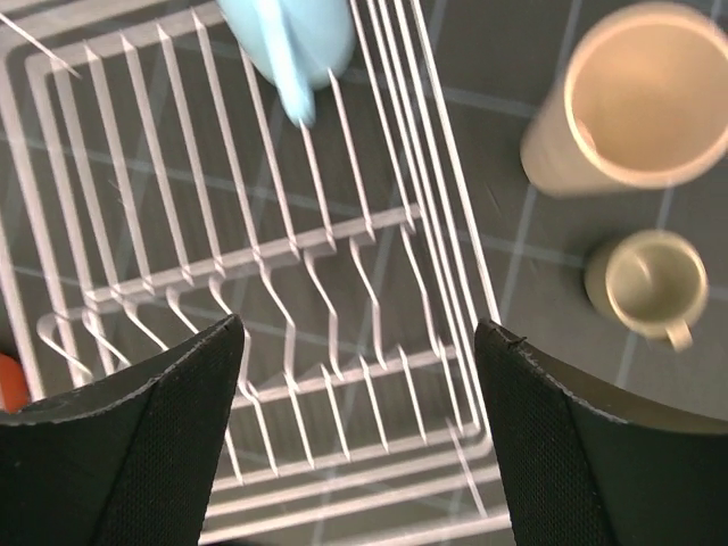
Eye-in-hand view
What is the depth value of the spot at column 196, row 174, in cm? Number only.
36.8
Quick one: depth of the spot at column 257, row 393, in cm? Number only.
37.0
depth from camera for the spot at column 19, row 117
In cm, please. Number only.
37.5
